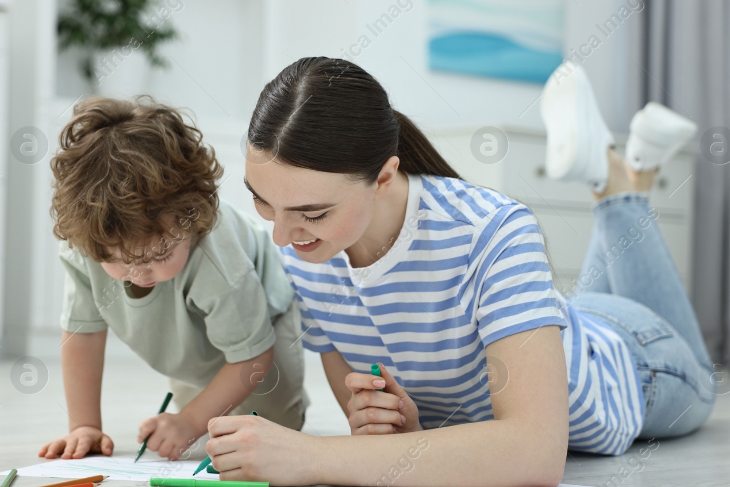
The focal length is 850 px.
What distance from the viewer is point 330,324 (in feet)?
3.73

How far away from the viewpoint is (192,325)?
121 cm

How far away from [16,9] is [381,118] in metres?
2.59

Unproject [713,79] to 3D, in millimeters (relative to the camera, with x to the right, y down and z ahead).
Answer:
(1300, -610, 3170)

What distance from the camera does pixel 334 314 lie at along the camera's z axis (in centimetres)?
113

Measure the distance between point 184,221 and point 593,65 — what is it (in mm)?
2856

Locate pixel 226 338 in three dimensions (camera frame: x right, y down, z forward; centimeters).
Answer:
(-19, 13, 117)

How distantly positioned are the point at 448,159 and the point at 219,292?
1750mm

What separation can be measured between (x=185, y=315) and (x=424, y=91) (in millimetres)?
2221

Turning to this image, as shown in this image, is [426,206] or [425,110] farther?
[425,110]

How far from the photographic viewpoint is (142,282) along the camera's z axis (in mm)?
1093

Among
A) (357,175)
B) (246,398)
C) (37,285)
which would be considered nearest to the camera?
(357,175)

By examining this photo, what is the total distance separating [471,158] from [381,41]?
70 centimetres

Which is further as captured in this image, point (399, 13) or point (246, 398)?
point (399, 13)

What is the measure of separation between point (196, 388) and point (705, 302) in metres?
2.30

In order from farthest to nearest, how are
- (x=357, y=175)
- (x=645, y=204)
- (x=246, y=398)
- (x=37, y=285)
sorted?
1. (x=37, y=285)
2. (x=645, y=204)
3. (x=246, y=398)
4. (x=357, y=175)

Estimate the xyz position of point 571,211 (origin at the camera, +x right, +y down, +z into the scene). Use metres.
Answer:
(0.69, -0.11, 2.83)

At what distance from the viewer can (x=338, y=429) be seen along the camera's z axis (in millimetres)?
1508

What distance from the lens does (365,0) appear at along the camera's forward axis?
3122 millimetres

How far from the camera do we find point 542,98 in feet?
5.70

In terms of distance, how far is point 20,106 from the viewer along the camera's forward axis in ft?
9.99

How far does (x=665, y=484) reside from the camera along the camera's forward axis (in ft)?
3.35

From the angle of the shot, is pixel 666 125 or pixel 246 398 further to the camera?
pixel 666 125
